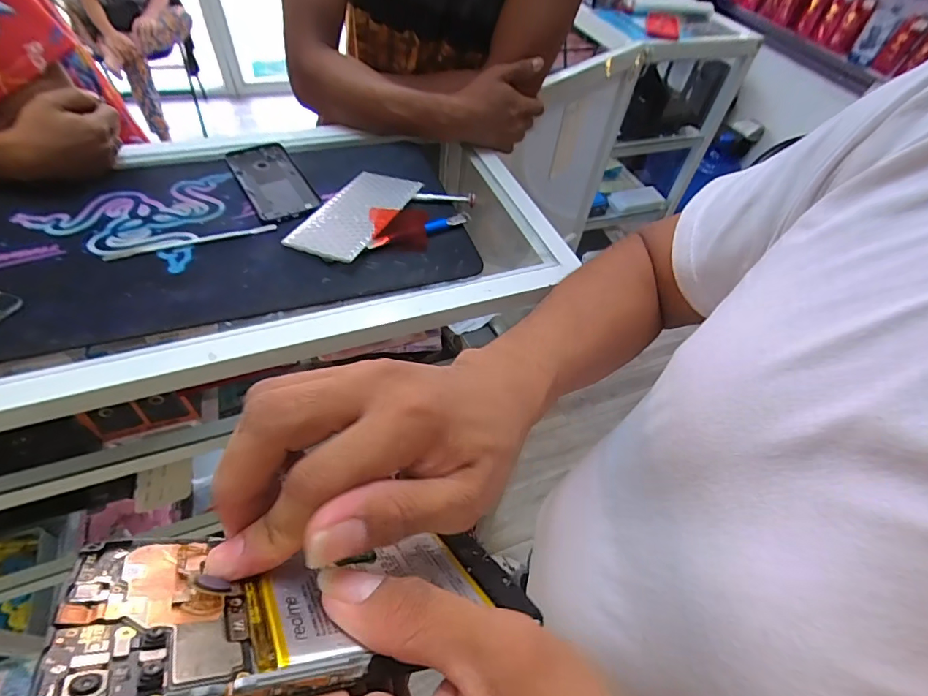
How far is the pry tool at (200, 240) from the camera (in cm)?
47.8
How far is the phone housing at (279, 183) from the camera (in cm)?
56.6
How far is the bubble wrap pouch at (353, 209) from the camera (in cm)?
52.5
